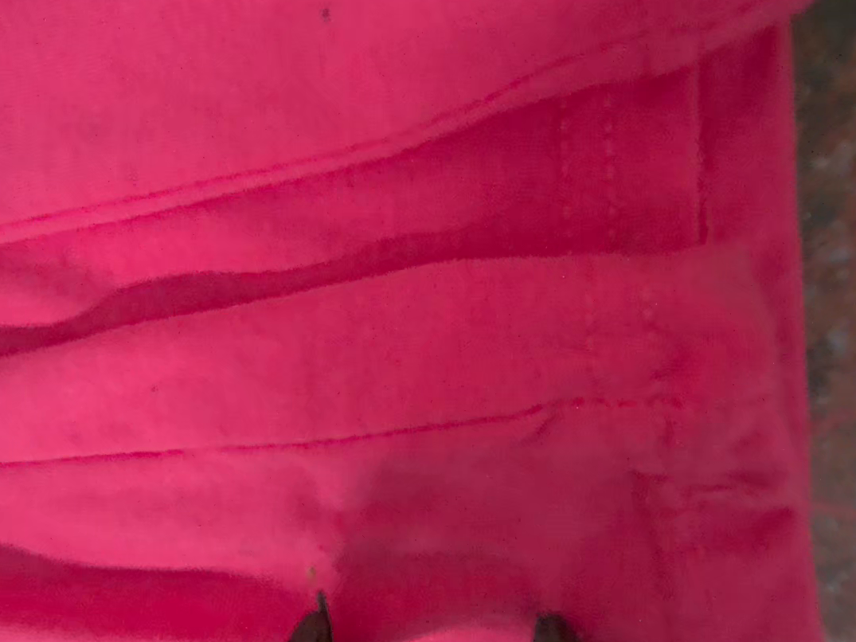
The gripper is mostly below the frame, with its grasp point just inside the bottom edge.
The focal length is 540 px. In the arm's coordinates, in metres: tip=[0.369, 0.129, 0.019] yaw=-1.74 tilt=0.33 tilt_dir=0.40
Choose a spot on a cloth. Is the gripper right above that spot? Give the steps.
Cloth: at (240, 242)
Spot straight below the gripper: (421, 631)
Error right in the image ≈ -0.030 m
Error up in the image ≈ 0.065 m
Image right, in the arm's axes = (cos(yaw), sin(yaw)) = (cos(-1.74), sin(-1.74)) = (-0.168, -0.986)
Image up, in the arm's axes = (-sin(yaw), cos(yaw)) = (0.986, -0.168)
Move = error right × image right + error up × image up = -0.030 × (-0.168, -0.986) + 0.065 × (0.986, -0.168) = (0.069, 0.019) m
Target = tip + move = (0.369, 0.129) + (0.069, 0.019) = (0.438, 0.148) m
Distance to move = √(0.069² + 0.019²) = 0.072 m
Lined up (within 0.02 m)? 0.072 ≥ 0.02, so no
